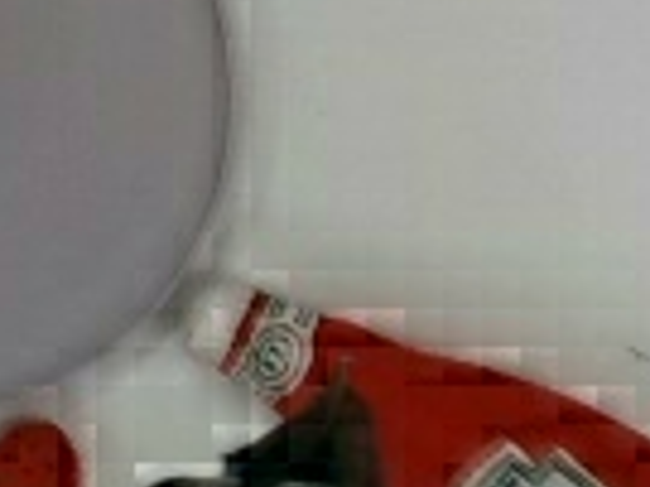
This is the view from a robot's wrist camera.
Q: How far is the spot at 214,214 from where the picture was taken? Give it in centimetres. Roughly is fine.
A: 58
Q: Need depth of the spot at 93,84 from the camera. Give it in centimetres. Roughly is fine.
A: 57
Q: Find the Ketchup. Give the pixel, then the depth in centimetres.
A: 469,465, 55 centimeters
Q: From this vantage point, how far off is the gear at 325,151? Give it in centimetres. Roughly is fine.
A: no gear visible
